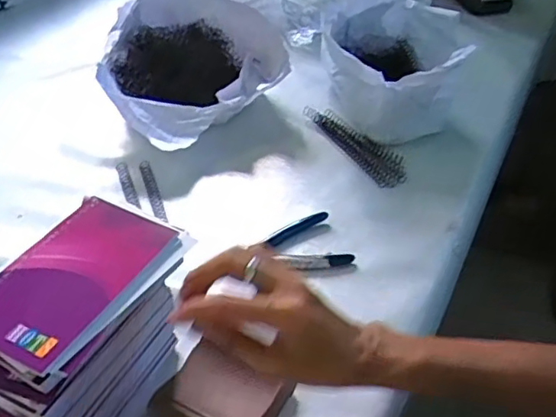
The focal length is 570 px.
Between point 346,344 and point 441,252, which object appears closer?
point 346,344

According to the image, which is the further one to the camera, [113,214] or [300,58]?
[300,58]

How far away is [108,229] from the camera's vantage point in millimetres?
421

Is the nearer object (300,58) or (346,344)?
(346,344)

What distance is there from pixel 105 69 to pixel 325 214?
31.3 cm

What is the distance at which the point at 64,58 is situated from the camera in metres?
0.89

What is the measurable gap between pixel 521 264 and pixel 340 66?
1246mm

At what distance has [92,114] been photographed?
75.2 cm

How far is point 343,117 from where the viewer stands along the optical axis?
73.3cm

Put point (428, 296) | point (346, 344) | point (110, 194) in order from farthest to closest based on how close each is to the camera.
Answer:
1. point (110, 194)
2. point (428, 296)
3. point (346, 344)

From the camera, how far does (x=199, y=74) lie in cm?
74.2

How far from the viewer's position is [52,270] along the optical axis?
0.39 meters

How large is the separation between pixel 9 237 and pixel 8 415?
0.24 metres

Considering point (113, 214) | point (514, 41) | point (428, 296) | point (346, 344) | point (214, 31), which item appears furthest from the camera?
point (514, 41)

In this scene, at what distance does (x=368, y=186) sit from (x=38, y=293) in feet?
1.28

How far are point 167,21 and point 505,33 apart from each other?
556mm

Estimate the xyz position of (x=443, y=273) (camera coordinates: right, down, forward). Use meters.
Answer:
(0.167, 0.066, 0.569)

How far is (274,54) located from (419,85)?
0.24 meters

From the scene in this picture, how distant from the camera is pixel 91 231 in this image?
41.8 cm

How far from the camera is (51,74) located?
0.86m

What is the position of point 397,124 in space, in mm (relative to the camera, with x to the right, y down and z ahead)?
(149, -104, 706)

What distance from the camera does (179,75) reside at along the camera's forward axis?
2.444 ft

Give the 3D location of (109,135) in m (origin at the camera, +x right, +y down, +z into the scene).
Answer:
(-0.211, -0.092, 0.737)
